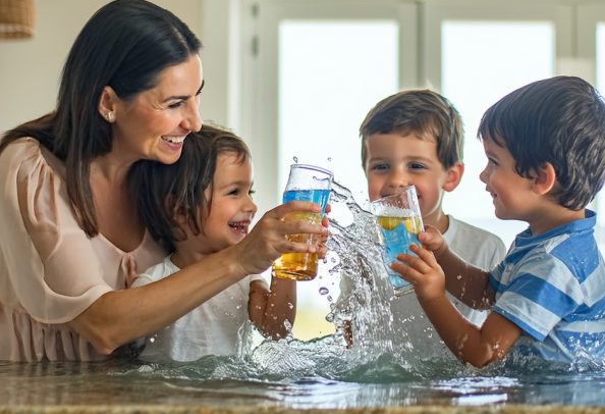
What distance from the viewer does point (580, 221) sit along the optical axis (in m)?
1.60

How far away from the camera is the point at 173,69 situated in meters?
1.77

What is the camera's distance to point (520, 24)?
484 cm

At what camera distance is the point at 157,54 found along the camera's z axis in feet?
5.72

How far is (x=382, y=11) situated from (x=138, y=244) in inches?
125

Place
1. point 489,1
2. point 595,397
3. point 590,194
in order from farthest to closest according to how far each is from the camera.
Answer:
point 489,1 → point 590,194 → point 595,397

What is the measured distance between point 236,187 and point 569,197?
0.63m

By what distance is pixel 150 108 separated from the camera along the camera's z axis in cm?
175

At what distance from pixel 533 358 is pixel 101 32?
3.01ft

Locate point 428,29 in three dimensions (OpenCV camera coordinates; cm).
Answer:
(61, -87, 481)

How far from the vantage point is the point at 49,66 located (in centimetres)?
472

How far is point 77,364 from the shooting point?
1509 millimetres

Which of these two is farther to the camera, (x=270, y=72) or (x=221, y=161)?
(x=270, y=72)

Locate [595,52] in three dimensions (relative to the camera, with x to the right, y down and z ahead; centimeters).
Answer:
(144, -76, 483)

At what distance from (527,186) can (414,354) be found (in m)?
0.37

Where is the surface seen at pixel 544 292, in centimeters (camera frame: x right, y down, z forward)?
(37, 13, 148)

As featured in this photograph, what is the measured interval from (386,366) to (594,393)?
0.37 m

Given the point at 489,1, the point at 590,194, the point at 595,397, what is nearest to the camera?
the point at 595,397

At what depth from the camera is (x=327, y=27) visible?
191 inches

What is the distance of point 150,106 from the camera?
175 centimetres

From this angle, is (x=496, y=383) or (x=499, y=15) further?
(x=499, y=15)

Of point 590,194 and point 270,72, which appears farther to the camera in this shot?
point 270,72

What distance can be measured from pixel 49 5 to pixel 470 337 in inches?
147
